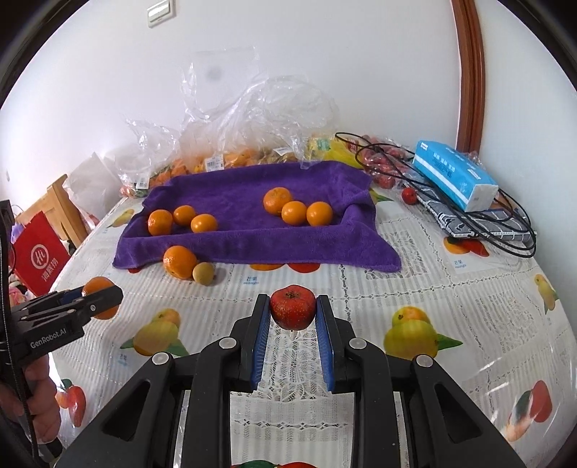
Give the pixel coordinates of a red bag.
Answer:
(37, 257)

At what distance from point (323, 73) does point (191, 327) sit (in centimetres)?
55.6

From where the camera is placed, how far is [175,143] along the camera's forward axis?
0.348 meters

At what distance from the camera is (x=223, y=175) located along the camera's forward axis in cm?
39.6

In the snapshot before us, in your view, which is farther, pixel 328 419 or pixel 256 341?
pixel 328 419

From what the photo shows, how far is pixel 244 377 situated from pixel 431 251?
25.4cm

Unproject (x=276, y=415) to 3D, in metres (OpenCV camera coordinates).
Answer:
(-0.012, 0.123, 0.125)

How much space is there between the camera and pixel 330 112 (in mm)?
301

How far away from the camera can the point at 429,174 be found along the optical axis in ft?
1.084

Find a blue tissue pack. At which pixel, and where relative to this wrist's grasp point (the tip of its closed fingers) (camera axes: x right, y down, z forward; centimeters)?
[454,175], offset (25.4, -14.7, 14.0)

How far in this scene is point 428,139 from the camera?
18.75 inches

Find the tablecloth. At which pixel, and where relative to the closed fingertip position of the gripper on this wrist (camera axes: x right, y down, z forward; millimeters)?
[414, 252], offset (146, -28, 109)

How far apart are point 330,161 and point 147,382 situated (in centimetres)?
39.4

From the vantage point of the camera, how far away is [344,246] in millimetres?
228

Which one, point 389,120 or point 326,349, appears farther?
point 389,120

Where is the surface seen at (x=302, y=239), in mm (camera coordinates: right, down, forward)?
(10, -6, 231)

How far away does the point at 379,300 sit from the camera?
0.647ft

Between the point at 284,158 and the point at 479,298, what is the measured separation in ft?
1.330

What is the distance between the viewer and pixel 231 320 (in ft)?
0.642

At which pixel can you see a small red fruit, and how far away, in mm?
(293, 310), 103 mm

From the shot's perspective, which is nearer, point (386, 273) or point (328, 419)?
point (328, 419)
